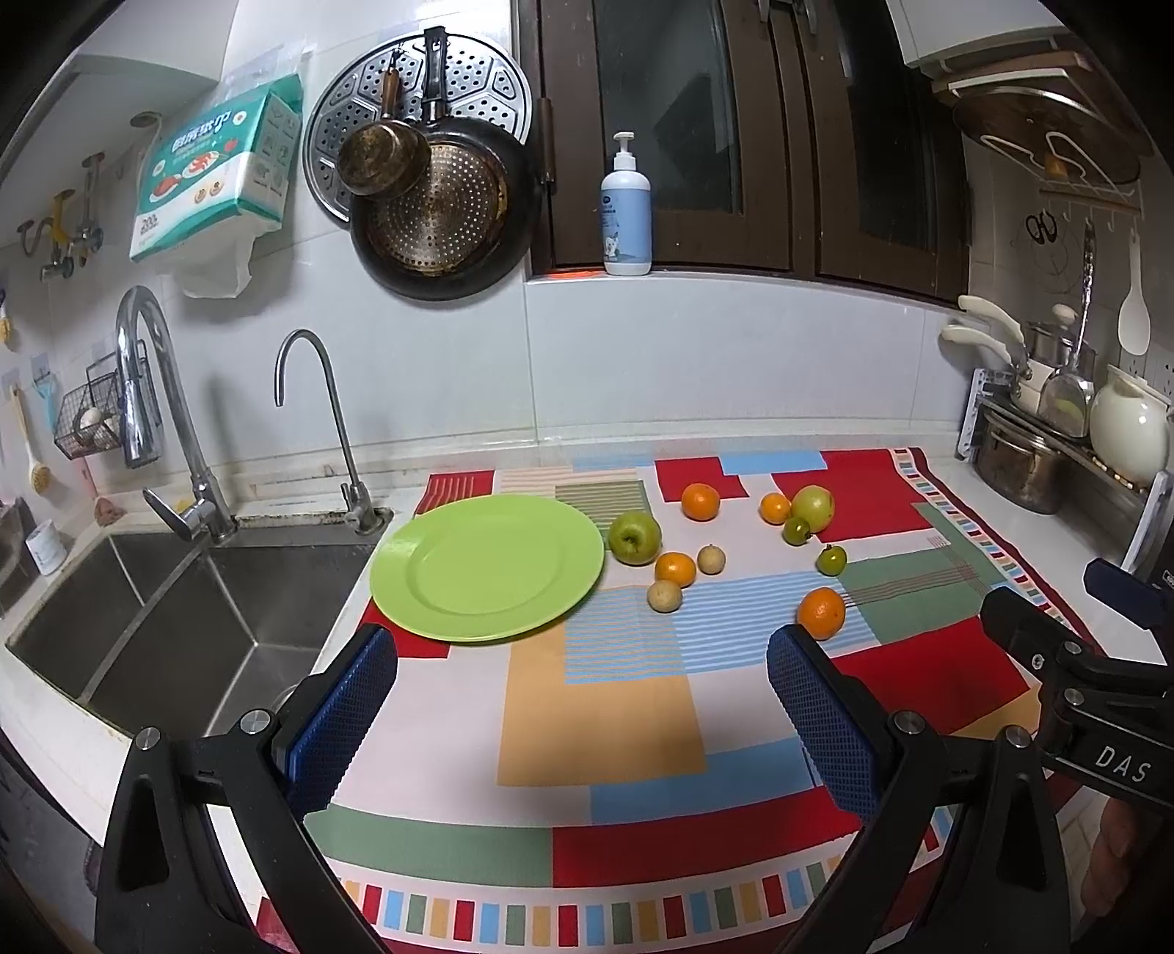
- Tell me how wide the green apple at [634, 537] is.
1) 4.8 cm 2) 1.7 cm 3) 2.4 cm 4) 3.4 cm
- 1)
- How far away does the green apple at [634, 537] sit from the point where this was shot?
1) 39.7 cm 2) 66.4 cm
- 1)
- Which is the closer of the two, the yellow-green apple at [813, 507] or the patchwork-patterned cloth?
1) the yellow-green apple 2) the patchwork-patterned cloth
- 2)
- Find which of the larger orange and the round lime-green plate lies farther from the camera.
1) the larger orange 2) the round lime-green plate
- 2)
